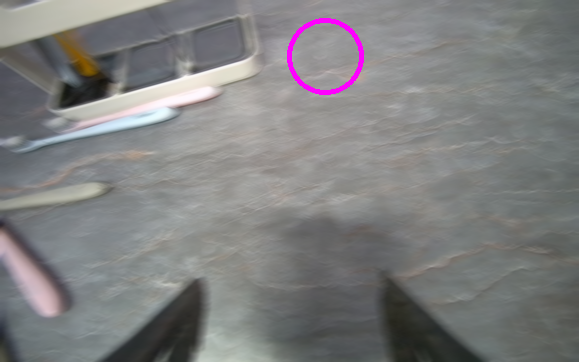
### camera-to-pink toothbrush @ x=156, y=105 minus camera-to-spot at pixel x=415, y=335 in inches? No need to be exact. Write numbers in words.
Six inches.

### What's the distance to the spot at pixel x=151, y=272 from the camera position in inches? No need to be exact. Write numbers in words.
Six inches.

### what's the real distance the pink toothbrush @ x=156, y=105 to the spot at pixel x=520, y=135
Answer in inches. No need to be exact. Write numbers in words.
Fourteen inches.

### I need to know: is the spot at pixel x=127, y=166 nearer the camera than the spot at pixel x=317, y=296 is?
Nope.

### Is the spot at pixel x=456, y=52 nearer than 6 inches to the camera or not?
Nope.

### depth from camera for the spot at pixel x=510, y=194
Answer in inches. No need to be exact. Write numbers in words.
Six inches.

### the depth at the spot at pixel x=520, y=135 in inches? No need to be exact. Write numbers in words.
Seven inches.

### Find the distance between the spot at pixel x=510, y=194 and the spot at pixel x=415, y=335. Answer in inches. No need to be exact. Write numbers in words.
Six inches.

